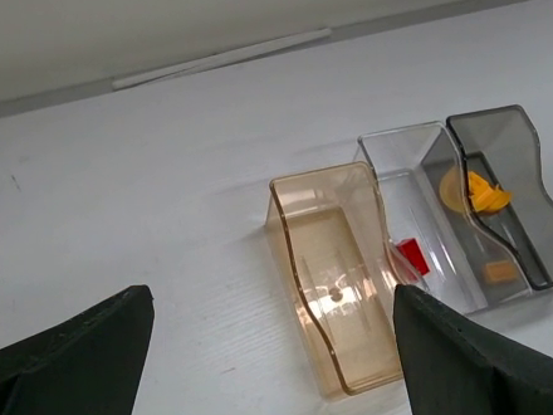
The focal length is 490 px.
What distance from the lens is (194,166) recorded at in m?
0.434

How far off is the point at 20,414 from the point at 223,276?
0.312 meters

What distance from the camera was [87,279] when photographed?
0.373 metres

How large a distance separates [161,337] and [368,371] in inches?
6.26

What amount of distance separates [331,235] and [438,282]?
0.099 metres

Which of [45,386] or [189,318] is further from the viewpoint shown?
[189,318]

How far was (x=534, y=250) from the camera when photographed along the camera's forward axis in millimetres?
440

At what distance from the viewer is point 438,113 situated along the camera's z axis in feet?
1.654

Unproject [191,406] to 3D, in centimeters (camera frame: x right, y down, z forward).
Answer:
(-6.0, 14.1, 33.9)

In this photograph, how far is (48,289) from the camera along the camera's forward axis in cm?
36.5

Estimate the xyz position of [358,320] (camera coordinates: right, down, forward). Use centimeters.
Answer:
(6.6, 9.0, 38.7)

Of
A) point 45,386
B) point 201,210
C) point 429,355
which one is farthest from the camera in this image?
point 201,210

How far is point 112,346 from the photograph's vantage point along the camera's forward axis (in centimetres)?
11.7

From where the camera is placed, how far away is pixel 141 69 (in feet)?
1.595

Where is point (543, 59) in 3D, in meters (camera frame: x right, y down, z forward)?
(0.308, -0.170, 0.568)

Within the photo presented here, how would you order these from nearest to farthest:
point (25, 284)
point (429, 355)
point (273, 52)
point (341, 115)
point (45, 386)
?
point (45, 386), point (429, 355), point (25, 284), point (341, 115), point (273, 52)

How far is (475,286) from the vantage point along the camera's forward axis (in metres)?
0.415

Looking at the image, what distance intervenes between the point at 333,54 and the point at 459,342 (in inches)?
18.45

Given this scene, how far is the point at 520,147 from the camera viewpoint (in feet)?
1.438

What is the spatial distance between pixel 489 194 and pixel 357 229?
0.128 metres

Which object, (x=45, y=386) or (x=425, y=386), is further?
(x=425, y=386)

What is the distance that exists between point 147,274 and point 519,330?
310 millimetres

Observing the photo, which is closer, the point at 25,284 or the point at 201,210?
the point at 25,284
